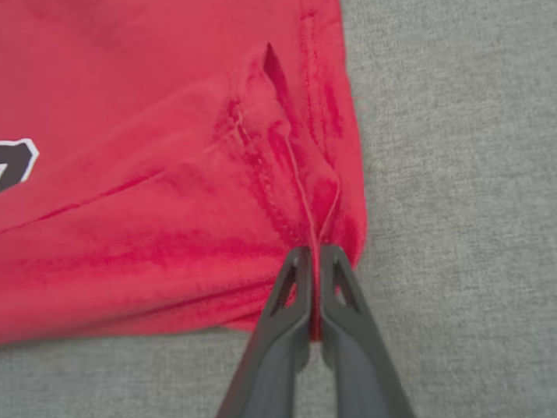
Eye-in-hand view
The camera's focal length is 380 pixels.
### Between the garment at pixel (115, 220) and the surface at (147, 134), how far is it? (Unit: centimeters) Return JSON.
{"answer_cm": 3.6}

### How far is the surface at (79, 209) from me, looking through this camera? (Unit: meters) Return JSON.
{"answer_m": 0.141}

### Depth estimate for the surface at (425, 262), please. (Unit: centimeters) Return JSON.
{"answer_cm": 11.5}

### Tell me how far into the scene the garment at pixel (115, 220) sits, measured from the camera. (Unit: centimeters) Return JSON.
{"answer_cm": 13.7}

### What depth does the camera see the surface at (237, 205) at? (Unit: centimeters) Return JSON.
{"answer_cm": 12.6}

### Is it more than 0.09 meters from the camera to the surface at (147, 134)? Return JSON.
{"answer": true}

